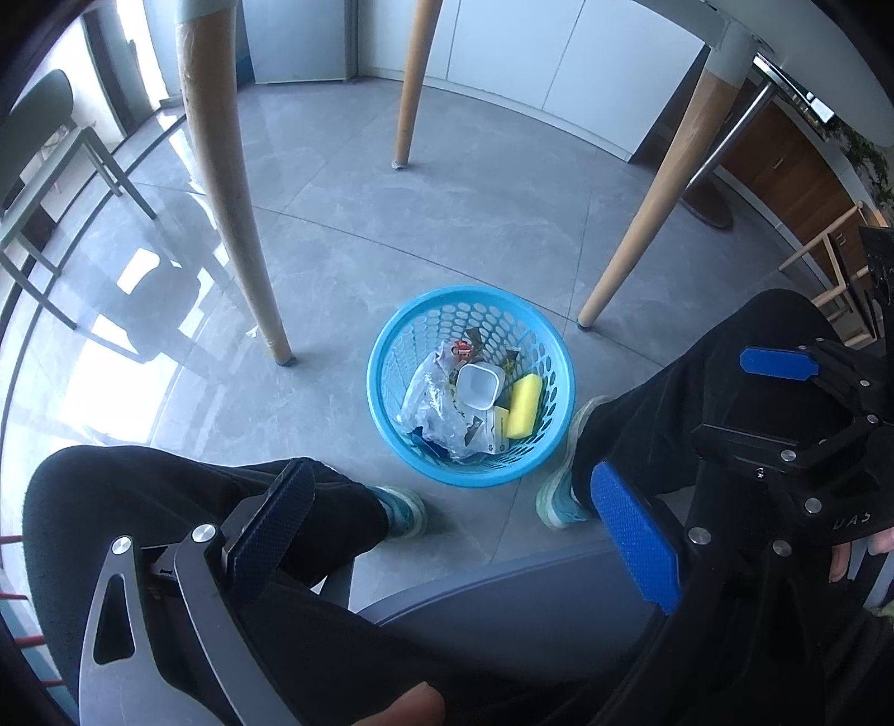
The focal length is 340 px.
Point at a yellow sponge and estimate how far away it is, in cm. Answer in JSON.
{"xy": [525, 405], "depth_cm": 48.6}
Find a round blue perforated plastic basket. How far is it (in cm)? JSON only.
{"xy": [470, 385], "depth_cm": 50.3}
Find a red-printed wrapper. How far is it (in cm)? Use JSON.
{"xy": [464, 349], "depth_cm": 52.8}
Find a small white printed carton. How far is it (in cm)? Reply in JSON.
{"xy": [497, 433], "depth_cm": 50.4}
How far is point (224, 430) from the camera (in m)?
0.584
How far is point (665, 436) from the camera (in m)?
0.328
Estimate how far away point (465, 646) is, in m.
0.156
